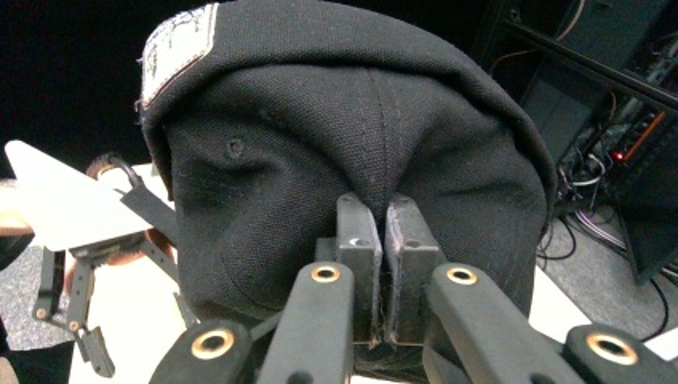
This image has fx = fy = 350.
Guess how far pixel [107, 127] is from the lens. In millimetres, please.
1115 mm
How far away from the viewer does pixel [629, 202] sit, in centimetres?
163.9 cm
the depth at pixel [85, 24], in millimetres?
922 mm
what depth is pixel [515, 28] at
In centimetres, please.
126.9 cm
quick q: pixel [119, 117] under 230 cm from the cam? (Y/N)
Y
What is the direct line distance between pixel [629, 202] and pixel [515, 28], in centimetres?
104.7 cm
